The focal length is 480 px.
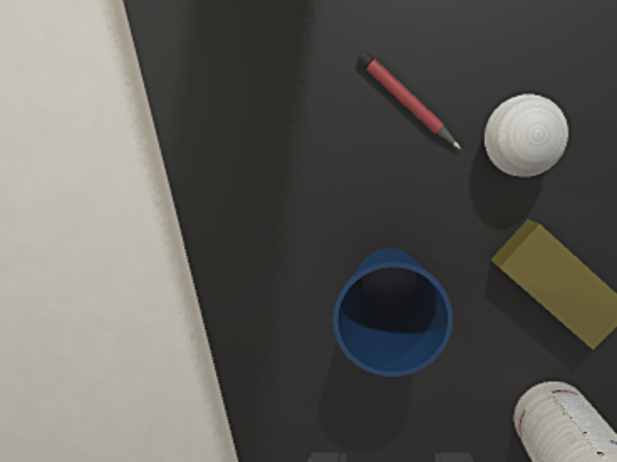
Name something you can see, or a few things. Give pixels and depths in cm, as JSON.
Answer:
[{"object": "pen", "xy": [404, 96], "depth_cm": 34.8}, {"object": "block", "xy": [562, 283], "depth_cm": 33.2}, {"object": "ball", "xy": [525, 136], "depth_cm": 29.6}, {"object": "cup", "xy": [393, 315], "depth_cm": 36.1}]

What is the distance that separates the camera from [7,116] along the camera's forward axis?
1.325 metres

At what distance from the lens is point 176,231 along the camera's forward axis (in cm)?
131.0

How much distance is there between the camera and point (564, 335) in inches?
14.36

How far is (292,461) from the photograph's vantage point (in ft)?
1.362

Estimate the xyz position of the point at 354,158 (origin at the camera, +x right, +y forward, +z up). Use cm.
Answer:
(3.7, 36.9, 5.6)

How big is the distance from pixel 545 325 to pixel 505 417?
88 millimetres

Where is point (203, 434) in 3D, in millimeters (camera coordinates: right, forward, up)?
(-285, 1389, -575)

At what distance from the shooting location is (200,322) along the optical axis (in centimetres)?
133.9

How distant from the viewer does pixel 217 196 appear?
1.277 feet

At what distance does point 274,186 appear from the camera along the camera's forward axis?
381 millimetres

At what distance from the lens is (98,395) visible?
55.64 inches
